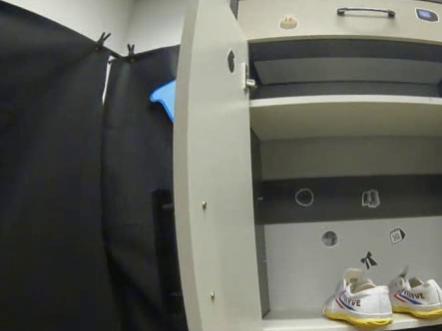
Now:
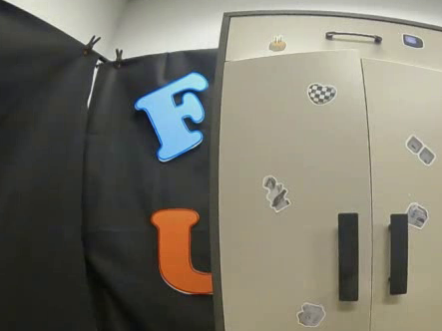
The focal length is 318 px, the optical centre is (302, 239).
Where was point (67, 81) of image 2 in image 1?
[79, 77]
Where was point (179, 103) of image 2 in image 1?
hidden
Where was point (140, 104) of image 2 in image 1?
[155, 95]
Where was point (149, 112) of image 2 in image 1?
[165, 103]
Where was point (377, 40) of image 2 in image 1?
[390, 14]
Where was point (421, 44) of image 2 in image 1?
[436, 18]
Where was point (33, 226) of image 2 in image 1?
[51, 223]
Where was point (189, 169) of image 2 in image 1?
hidden
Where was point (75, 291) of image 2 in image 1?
[96, 286]
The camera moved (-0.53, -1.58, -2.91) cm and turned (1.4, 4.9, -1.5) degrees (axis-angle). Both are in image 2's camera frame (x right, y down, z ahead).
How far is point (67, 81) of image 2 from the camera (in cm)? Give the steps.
Match in image 1: (79, 77)
Lens distortion: too large to triangulate
Depth by eye ~ 74.9 cm
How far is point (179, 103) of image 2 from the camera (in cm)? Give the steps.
Match in image 1: hidden, so can't triangulate
Depth by eye ~ 100.4 cm
